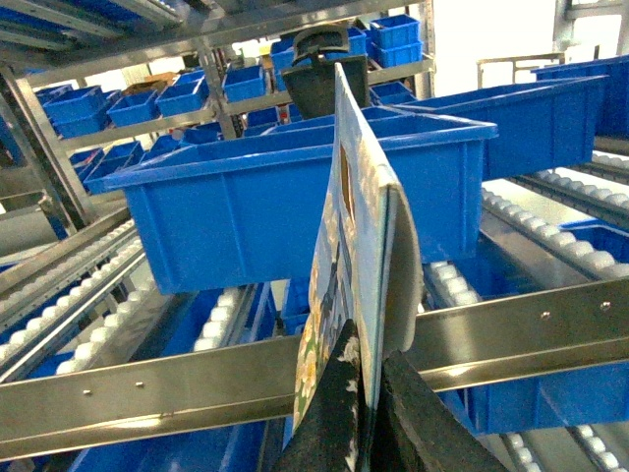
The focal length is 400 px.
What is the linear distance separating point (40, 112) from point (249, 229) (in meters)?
0.899

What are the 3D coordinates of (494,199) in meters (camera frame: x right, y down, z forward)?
(0.334, -0.091, 0.768)

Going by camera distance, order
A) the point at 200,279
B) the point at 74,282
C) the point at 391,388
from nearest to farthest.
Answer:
the point at 391,388
the point at 200,279
the point at 74,282

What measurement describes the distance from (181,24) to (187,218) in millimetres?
783

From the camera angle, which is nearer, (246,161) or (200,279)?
(246,161)

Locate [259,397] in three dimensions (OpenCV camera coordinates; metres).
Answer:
(-0.065, 0.156, 0.405)

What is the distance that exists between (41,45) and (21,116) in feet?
0.615

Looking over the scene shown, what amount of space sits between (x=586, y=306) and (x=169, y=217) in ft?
1.611

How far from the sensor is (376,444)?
0.274 feet

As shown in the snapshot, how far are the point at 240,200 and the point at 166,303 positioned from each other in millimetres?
176

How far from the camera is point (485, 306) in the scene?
38.9 cm

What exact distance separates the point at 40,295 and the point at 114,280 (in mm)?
152

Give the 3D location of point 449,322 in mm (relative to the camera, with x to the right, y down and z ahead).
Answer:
(125, 76, 392)

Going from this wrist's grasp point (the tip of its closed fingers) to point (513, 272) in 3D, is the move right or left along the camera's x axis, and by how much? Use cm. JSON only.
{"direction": "right", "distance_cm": 23.5}

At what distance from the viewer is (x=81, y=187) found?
3.805 feet

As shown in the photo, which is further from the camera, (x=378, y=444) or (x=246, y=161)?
(x=246, y=161)

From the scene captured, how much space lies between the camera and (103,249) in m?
1.045

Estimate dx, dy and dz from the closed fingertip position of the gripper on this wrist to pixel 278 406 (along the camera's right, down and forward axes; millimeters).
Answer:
(-55, 142, 303)

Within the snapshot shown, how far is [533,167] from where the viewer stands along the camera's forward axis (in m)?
0.821

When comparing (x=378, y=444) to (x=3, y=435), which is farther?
(x=3, y=435)

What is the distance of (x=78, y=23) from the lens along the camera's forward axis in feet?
2.796

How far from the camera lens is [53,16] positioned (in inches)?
31.01

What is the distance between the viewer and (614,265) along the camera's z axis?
1.487ft

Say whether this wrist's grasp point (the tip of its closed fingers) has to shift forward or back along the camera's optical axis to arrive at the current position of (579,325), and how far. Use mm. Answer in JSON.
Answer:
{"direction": "forward", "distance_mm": 292}

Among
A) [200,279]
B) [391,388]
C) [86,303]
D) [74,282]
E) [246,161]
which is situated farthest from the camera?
[74,282]

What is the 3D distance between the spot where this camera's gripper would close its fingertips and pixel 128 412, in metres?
0.407

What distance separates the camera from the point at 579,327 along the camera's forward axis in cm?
39.2
